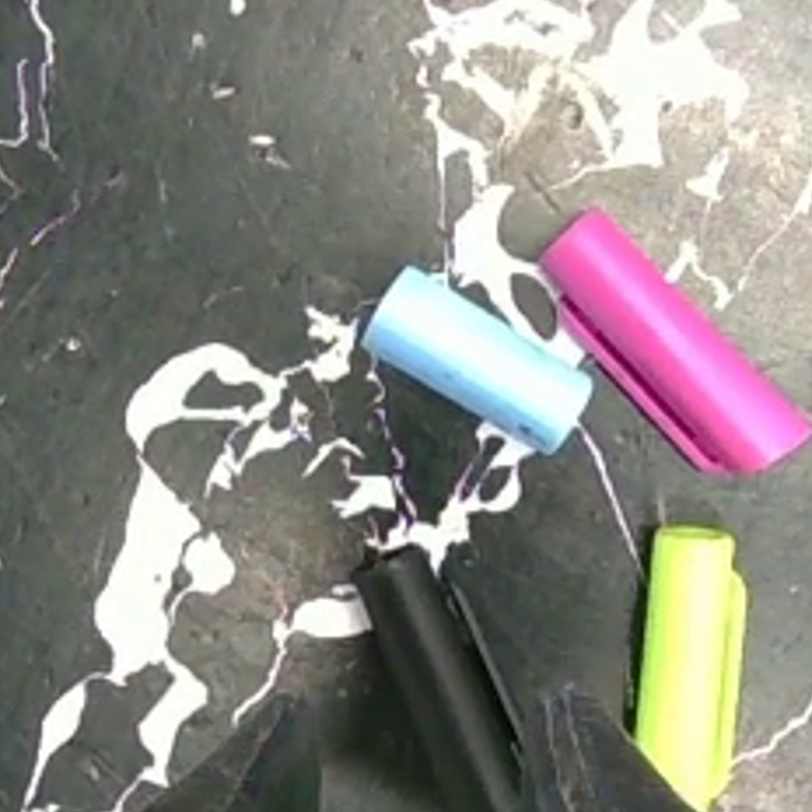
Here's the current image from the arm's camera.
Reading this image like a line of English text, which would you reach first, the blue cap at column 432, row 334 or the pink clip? the blue cap
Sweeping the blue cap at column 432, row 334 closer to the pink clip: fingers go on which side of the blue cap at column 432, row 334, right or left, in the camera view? left
